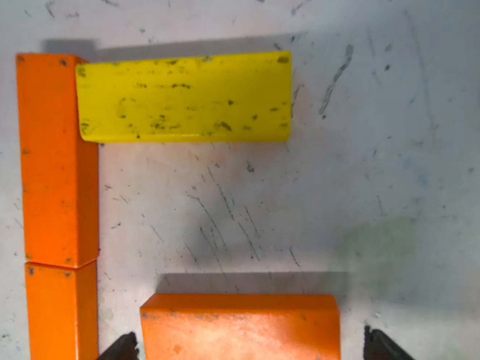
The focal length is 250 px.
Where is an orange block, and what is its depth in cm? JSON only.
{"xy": [221, 333], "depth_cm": 10.8}
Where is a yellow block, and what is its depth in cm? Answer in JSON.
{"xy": [201, 98], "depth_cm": 9.8}
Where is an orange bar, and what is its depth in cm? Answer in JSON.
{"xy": [62, 300], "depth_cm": 12.0}
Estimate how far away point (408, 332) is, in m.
0.111
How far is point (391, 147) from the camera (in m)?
0.103
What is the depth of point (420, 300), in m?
0.108
